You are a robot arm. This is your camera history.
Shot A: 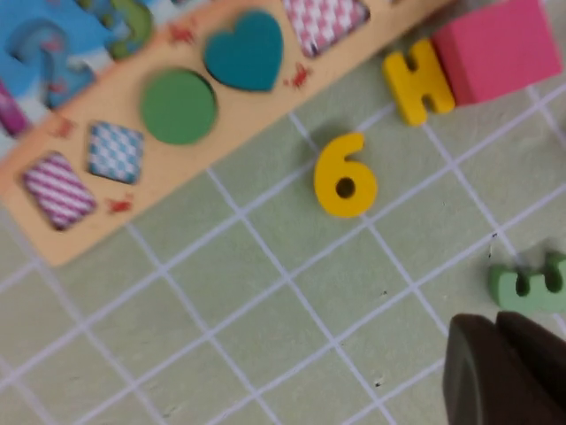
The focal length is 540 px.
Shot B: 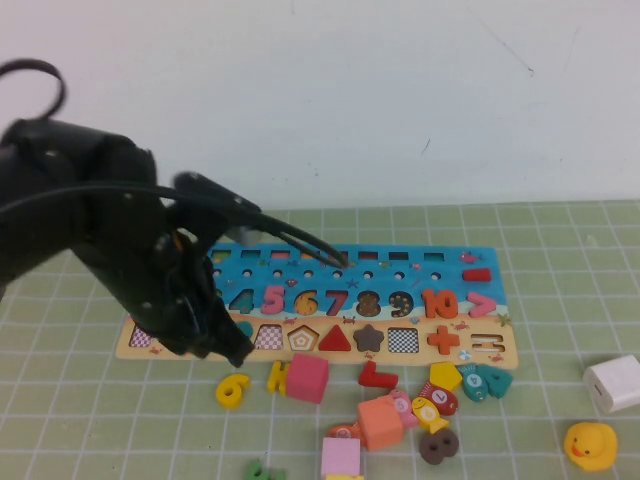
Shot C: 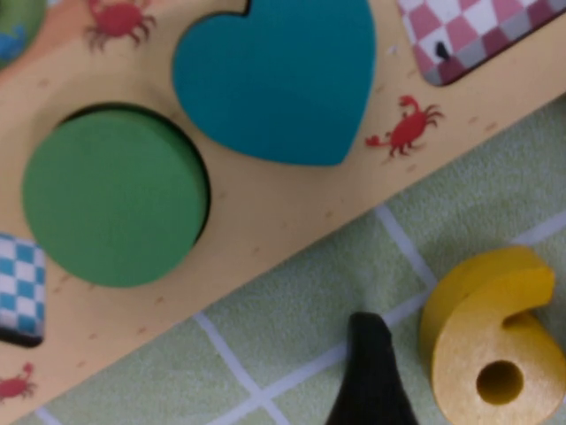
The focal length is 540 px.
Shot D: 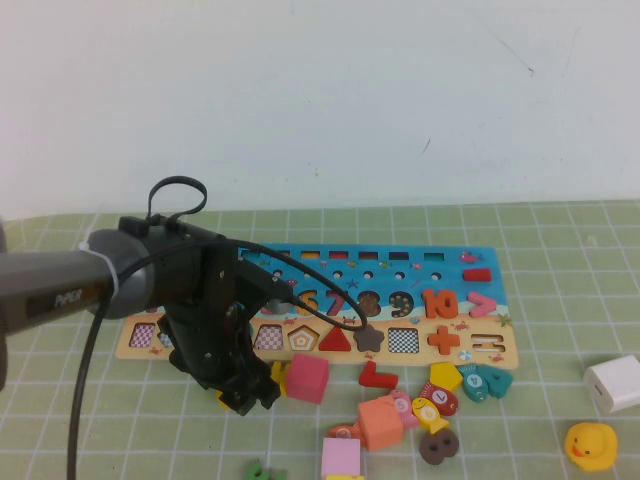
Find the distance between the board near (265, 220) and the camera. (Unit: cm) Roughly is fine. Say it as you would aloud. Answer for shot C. eleven centimetres
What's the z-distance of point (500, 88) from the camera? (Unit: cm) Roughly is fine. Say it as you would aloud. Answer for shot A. twenty-two centimetres
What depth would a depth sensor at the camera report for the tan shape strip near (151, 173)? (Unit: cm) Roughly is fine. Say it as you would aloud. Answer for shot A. twenty-five centimetres
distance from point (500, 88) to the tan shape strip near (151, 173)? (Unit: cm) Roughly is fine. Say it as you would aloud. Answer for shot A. sixteen centimetres
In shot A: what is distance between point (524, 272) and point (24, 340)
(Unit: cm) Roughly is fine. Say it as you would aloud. twenty-four centimetres
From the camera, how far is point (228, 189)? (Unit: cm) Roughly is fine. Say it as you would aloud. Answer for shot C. eleven centimetres
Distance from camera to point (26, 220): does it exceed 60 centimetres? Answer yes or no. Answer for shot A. no
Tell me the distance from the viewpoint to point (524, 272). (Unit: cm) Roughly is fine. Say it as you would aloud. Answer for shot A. twenty-six centimetres
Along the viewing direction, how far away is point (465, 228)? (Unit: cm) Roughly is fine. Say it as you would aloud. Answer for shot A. twenty-six centimetres
